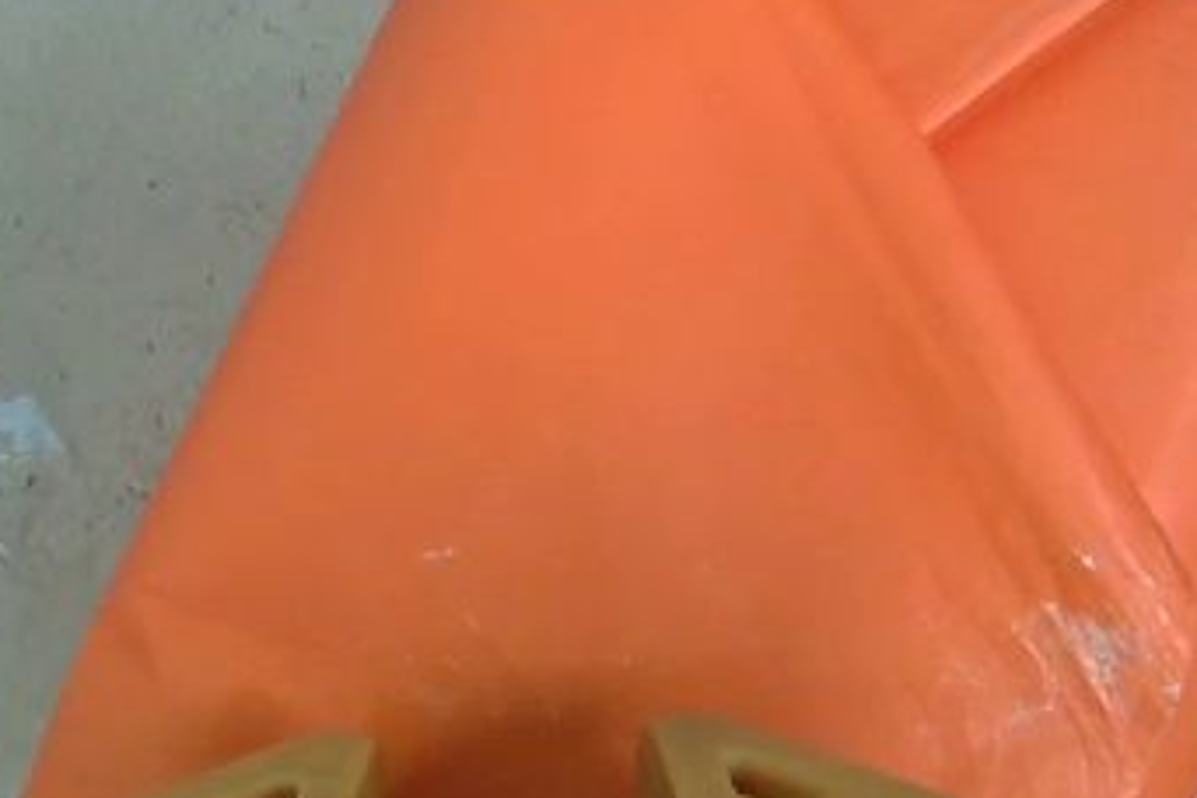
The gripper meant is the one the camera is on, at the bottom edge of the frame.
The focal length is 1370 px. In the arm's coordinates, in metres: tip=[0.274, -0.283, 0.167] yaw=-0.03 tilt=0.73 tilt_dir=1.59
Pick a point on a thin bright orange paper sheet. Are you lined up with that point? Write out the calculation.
Thin bright orange paper sheet: at (813, 299)
Where the gripper would land if lowered vertically: (505, 779)
Error right in the image ≈ 0.022 m
Error up in the image ≈ 0.033 m
Image right, in the arm's axes = (cos(yaw), sin(yaw)) = (cos(-0.03), sin(-0.03)) = (1.000, -0.030)
Image up, in the arm's axes = (-sin(yaw), cos(yaw)) = (0.030, 1.000)
Move = error right × image right + error up × image up = 0.022 × (1.000, -0.030) + 0.033 × (0.030, 1.000) = (0.023, 0.032) m
Goal = tip + move = (0.274, -0.283) + (0.023, 0.032) = (0.297, -0.251) m
Distance to move = √(0.023² + 0.032²) = 0.039 m
Lined up (within 0.02 m)? 0.039 ≥ 0.02, so no
